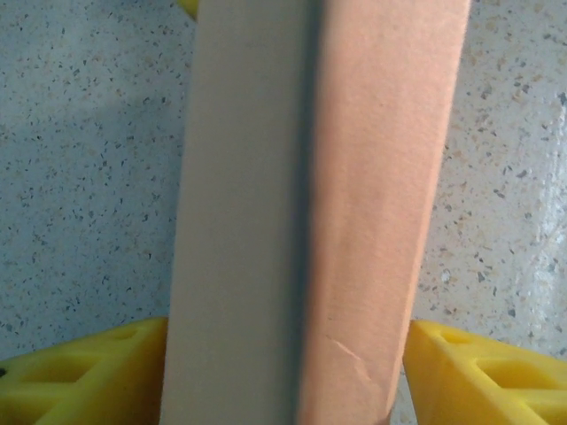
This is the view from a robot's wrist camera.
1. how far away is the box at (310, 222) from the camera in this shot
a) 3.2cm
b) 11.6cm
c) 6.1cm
c) 6.1cm
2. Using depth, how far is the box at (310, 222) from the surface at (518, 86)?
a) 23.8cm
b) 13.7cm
b) 13.7cm
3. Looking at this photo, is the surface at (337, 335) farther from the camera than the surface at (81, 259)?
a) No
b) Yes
a) No
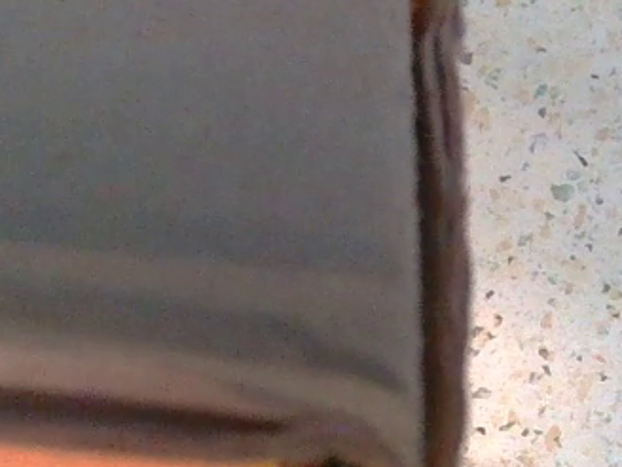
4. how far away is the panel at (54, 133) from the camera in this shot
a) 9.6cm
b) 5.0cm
a) 9.6cm
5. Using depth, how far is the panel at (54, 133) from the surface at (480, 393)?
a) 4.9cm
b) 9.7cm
b) 9.7cm
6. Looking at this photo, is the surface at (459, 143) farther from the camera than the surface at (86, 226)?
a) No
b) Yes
b) Yes
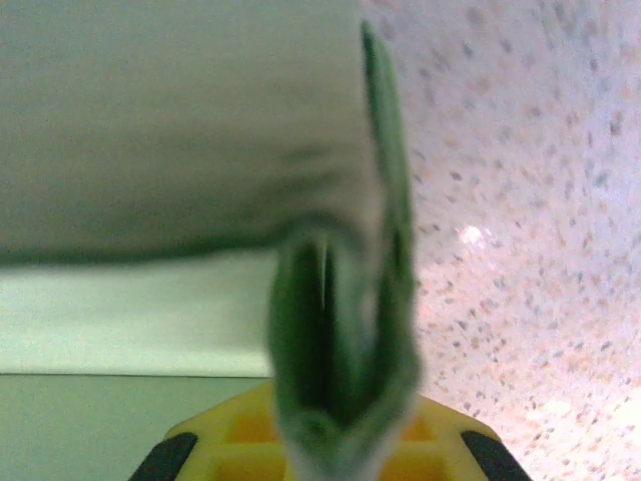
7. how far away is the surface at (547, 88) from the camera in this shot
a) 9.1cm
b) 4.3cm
a) 9.1cm
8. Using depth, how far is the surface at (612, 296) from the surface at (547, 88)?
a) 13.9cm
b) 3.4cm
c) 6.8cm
c) 6.8cm
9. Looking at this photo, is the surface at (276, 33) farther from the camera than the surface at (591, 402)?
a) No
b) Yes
a) No
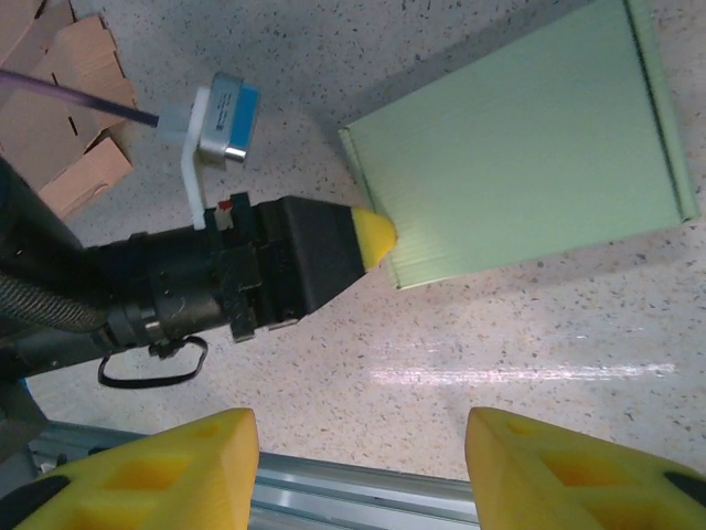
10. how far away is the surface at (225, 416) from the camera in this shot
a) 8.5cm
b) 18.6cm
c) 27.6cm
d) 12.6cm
a) 8.5cm
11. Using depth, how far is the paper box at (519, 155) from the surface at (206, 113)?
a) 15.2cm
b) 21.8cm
a) 15.2cm
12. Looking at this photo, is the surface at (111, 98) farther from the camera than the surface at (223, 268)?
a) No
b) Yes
b) Yes
